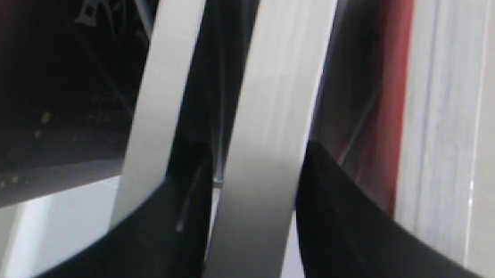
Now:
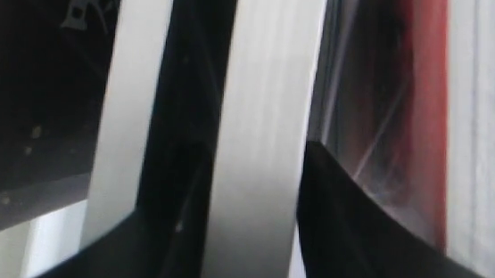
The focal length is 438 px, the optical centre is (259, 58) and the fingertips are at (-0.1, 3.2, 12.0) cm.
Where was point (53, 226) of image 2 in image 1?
[40, 215]
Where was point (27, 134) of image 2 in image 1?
[36, 119]
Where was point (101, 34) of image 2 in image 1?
[108, 31]
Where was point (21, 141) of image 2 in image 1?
[31, 125]
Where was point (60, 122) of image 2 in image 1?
[65, 110]
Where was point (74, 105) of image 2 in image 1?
[79, 96]
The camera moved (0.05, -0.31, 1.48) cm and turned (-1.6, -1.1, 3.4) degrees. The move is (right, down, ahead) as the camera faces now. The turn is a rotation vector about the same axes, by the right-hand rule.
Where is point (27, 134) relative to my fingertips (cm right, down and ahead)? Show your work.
Same point in image 1: (36, 119)
Lens distortion: small
Without the rotation = (36, 119) rotated by (1.6, 1.1, -3.4) degrees = (51, 119)
Parallax in x = 51 - 27 = 24 px
Pixels from centre = 51 - 259 = -208 px
Depth = (focal length · move right - pixels from centre · move ahead) / parallax = (438 · 0.05 - (-208) · 1.48) / 24 = (21.9 - (-307.84)) / 24 = 329.74 / 24 = 13.7 cm
Right of the camera = (x - centre x) · depth / focal length = (27 - 259) · 13.7 / 438 = -7.3 cm
Down from the camera = (y - centre y) · depth / focal length = (134 - 58) · 13.7 / 438 = 2.4 cm
From the fingertips = (right, down, depth) - fingertips = (-7.3, 2.4, 13.7) - (-0.1, 3.2, 12.0) = (-7.2, -0.8, 1.7) cm
Is that point where the fingertips would close? no
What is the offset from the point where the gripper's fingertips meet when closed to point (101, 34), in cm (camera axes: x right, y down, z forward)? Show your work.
Same point in image 1: (108, 31)
Lens distortion: small
Without the rotation = (108, 31) rotated by (1.6, 1.1, -3.4) degrees = (115, 28)
Parallax in x = 115 - 101 = 14 px
Pixels from centre = 115 - 259 = -144 px
Depth = (focal length · move right - pixels from centre · move ahead) / parallax = (438 · 0.05 - (-144) · 1.48) / 14 = (21.9 - (-213.12)) / 14 = 235.02 / 14 = 16.8 cm
Right of the camera = (x - centre x) · depth / focal length = (101 - 259) · 16.8 / 438 = -6.1 cm
Down from the camera = (y - centre y) · depth / focal length = (34 - 58) · 16.8 / 438 = -0.9 cm
From the fingertips = (right, down, depth) - fingertips = (-6.1, -0.9, 16.8) - (-0.1, 3.2, 12.0) = (-6.0, -4.1, 4.8) cm
Is that point where the fingertips would close? no
